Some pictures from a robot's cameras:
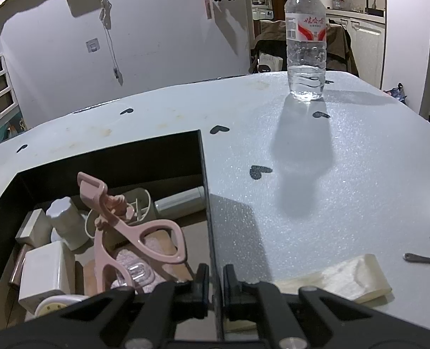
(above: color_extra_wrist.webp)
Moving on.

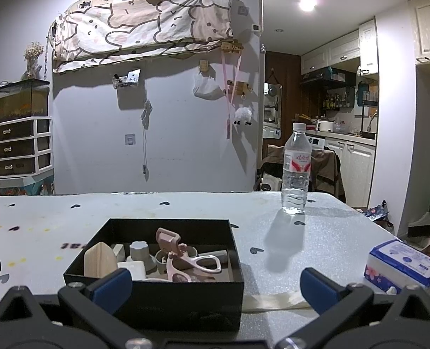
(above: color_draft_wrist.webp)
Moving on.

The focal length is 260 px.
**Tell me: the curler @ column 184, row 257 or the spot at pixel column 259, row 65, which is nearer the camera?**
The curler @ column 184, row 257.

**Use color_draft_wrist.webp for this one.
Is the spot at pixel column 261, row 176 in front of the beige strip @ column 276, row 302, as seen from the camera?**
Nope.

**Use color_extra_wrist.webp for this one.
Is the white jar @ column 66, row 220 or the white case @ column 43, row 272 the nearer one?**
The white case.

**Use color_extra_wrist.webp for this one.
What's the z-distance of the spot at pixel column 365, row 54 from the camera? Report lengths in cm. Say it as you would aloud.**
One hundred sixty-two centimetres.

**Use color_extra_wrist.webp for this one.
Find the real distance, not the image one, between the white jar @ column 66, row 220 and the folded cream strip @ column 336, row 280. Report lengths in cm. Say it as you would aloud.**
Twenty-two centimetres.

